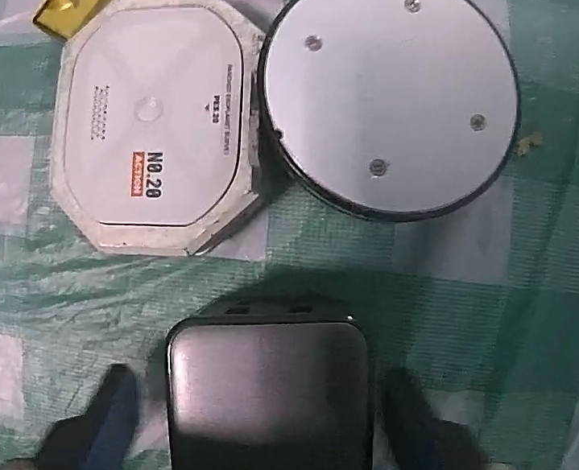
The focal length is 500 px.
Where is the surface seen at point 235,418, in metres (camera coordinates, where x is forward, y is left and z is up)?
(0.097, 0.011, -0.038)

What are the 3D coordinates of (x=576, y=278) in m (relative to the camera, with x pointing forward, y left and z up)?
(0.136, -0.090, -0.013)

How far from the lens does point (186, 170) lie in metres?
0.100

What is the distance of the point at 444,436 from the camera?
9.0 cm

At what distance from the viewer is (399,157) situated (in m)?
0.100

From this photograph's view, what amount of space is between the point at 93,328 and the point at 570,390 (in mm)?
150

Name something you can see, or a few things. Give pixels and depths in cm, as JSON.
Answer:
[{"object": "octagonal white case", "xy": [157, 126], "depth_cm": 10.0}, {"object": "round grey disc", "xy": [390, 93], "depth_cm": 10.1}]

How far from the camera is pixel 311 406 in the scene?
0.098 metres

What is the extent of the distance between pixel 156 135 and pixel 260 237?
46 mm

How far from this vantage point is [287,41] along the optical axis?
101 millimetres

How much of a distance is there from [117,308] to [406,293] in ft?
0.269

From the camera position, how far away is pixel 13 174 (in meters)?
0.134

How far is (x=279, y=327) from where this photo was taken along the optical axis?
0.323 ft

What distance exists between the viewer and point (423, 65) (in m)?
0.101

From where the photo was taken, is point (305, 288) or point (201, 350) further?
point (305, 288)

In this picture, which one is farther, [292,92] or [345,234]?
[345,234]

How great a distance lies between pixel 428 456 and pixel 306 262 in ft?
0.212
